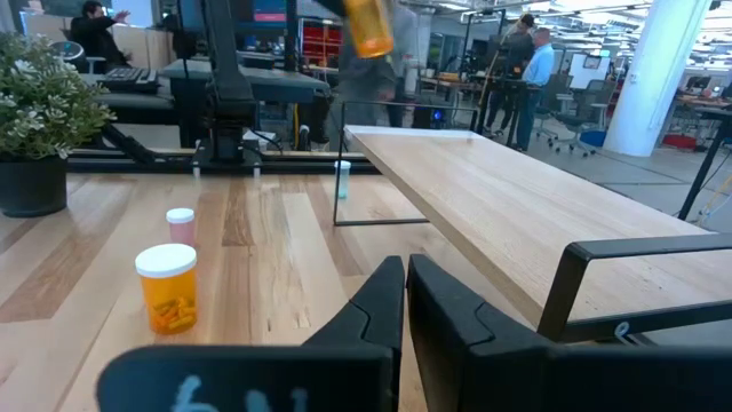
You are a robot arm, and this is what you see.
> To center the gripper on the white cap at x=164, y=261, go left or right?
Left
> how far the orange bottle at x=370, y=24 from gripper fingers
~36 cm
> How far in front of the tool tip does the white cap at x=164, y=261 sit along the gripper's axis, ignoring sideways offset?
~17 cm
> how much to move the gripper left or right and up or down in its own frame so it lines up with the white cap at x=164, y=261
Left 18 cm / down 9 cm
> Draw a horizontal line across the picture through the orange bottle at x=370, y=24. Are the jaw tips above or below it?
Below
